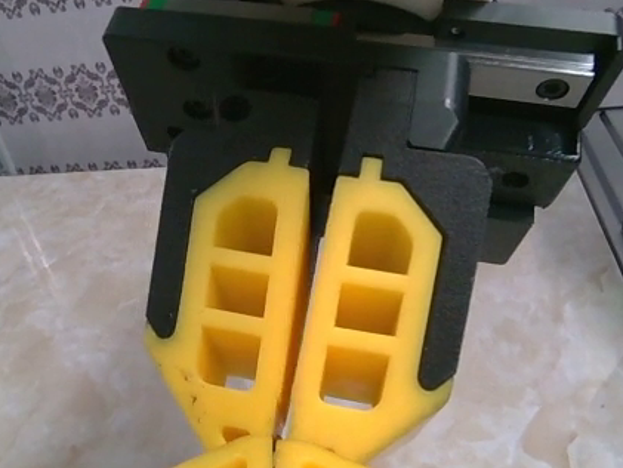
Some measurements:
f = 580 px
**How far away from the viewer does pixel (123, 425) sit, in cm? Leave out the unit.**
37.1

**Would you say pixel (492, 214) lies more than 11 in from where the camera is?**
no

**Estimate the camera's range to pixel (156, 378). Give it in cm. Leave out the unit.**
40.4

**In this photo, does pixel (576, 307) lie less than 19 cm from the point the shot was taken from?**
no

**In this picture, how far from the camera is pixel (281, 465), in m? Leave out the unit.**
0.080

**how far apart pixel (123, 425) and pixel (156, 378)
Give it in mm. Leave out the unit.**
43

